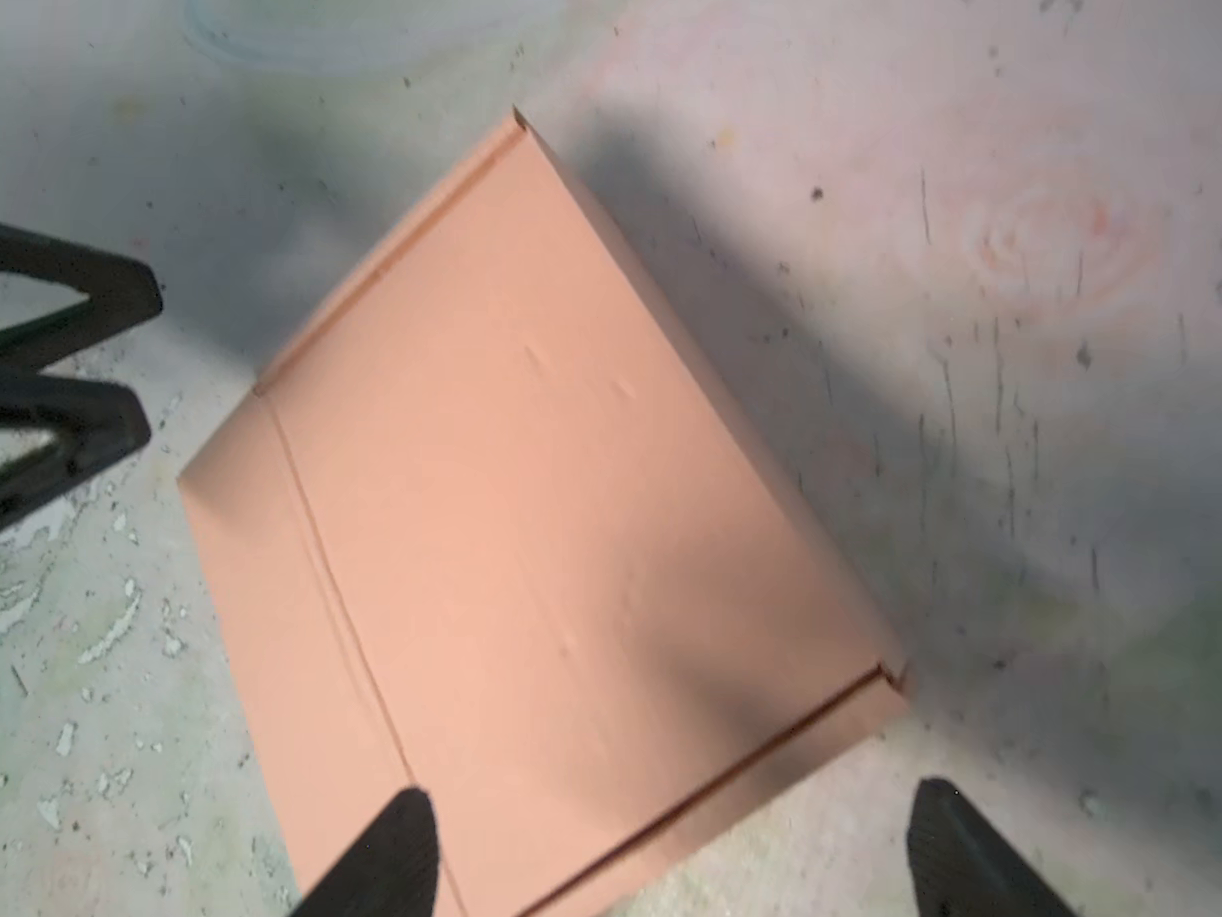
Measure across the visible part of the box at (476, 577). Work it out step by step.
Real size: about 15.3 cm
Edges: (293, 340), (689, 853)
Size in the image = sqrt((689 - 293)^2 + (853 - 340)^2) = 648 px
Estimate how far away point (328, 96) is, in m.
0.263
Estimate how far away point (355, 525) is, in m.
0.166
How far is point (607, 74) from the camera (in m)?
0.215
